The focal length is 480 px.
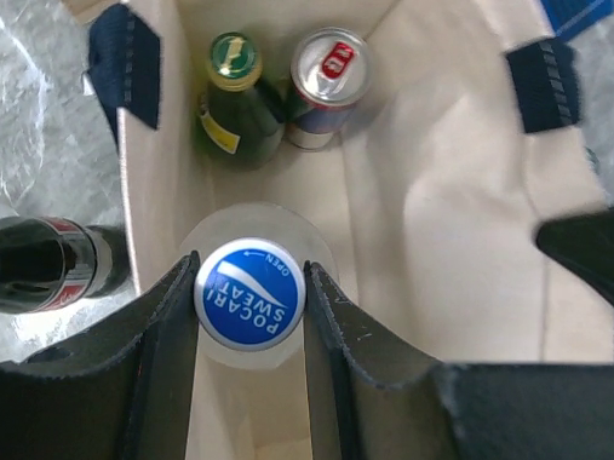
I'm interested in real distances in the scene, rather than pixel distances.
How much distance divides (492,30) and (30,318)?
40.3 centimetres

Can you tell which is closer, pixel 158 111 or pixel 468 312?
pixel 158 111

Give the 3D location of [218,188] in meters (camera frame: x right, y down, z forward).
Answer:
(-0.077, -0.037, 0.410)

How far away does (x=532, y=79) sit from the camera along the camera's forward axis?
0.192 meters

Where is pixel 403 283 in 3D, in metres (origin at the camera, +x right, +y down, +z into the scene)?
(0.058, 0.033, 0.294)

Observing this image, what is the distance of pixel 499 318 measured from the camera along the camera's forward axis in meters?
0.230

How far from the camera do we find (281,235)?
0.144m

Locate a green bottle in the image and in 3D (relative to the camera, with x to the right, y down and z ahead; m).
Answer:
[234, 102], at (-0.042, -0.074, 0.271)

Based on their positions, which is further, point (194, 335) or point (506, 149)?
point (506, 149)

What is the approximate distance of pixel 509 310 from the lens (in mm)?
227

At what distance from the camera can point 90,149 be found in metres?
0.406

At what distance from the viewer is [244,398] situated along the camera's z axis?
1.290 feet

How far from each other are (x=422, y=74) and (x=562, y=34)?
24.1 cm

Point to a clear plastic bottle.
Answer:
(250, 298)

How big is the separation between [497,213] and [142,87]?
0.544 ft

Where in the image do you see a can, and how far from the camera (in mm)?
(327,72), 296 mm

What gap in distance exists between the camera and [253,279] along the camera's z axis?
0.121 metres

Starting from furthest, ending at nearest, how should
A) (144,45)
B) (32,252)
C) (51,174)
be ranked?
(51,174), (32,252), (144,45)

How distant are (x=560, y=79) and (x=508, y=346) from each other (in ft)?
0.391

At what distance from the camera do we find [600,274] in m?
0.201
